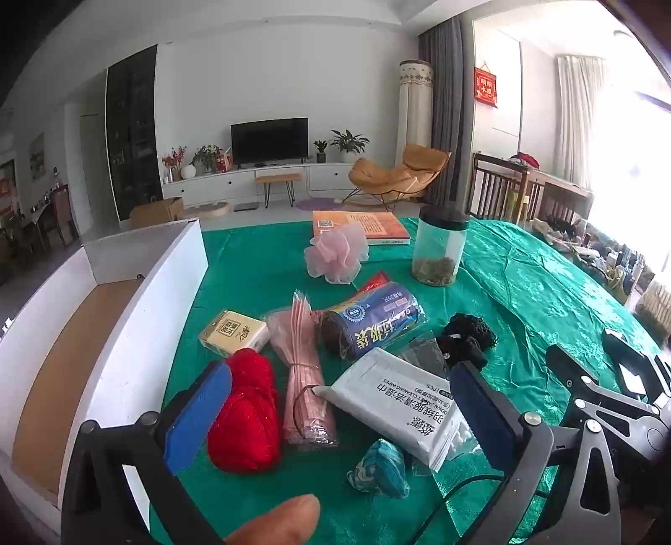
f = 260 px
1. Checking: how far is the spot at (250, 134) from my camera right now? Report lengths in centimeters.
Estimated at 237.0 cm.
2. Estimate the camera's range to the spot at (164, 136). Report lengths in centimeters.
Maybe 209.8 cm.
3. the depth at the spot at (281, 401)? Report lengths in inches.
Somewhere near 8.7 in.
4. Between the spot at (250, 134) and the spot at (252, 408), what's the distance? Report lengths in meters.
About 2.985 m apart.
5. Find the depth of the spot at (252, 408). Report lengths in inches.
It's roughly 6.7 in from the lens.
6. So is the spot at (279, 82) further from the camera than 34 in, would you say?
Yes.
